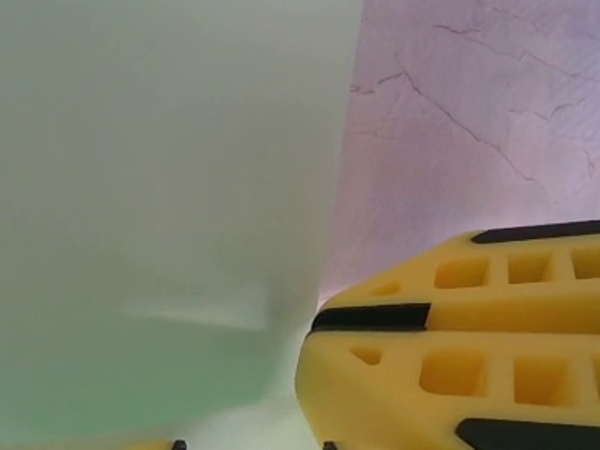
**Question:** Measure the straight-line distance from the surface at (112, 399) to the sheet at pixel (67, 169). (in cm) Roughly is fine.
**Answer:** 4 cm

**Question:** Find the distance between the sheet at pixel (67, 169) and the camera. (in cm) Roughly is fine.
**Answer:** 9 cm

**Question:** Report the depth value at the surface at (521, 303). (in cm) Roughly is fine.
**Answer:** 11 cm

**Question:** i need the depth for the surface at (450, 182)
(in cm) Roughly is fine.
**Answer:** 18 cm

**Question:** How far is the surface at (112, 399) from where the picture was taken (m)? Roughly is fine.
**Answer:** 0.11 m

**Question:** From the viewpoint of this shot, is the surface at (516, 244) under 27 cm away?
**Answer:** Yes

